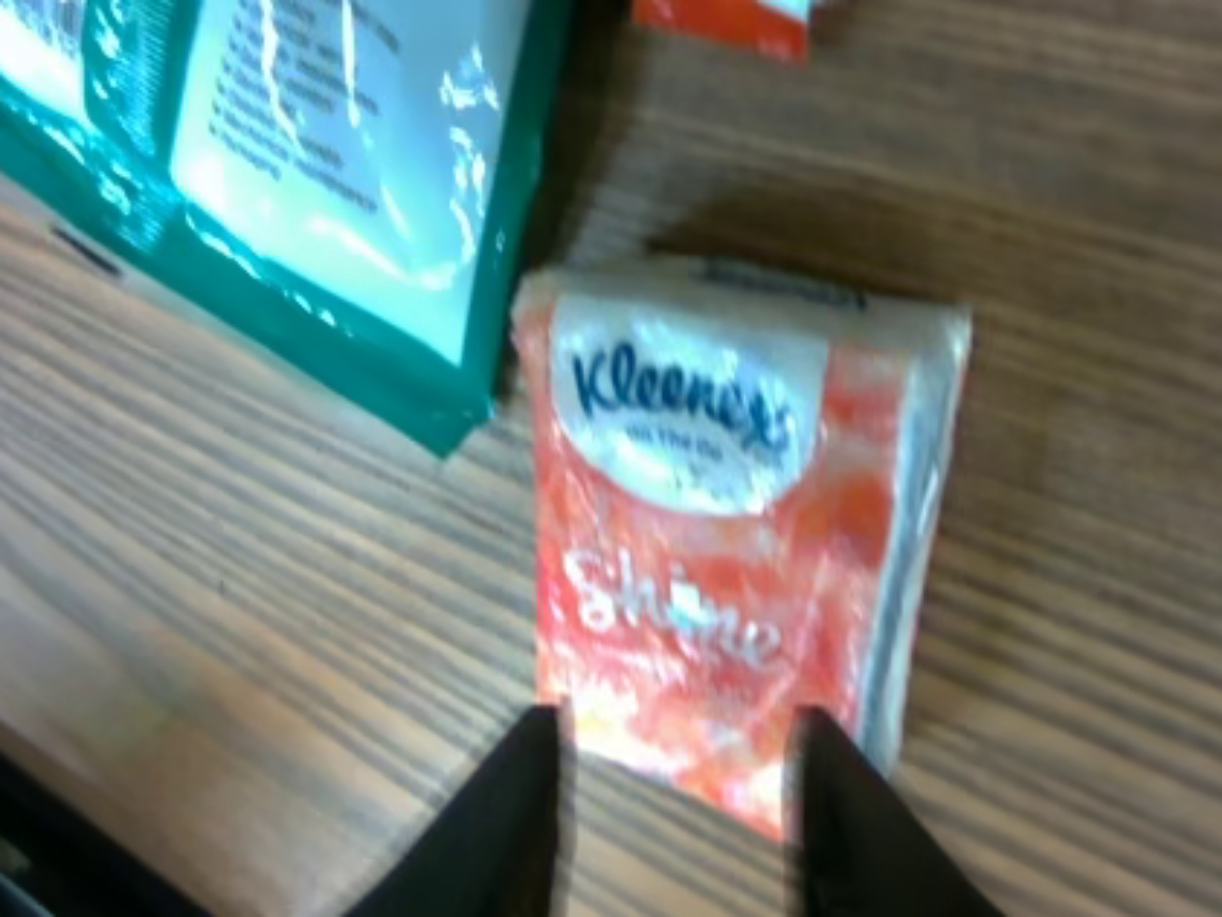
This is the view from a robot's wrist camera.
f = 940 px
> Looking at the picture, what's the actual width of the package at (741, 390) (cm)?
Something like 5.1 cm.
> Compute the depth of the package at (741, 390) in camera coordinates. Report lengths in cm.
About 10.8 cm from the camera.
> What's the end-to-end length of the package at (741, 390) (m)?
I'd guess 0.075 m.
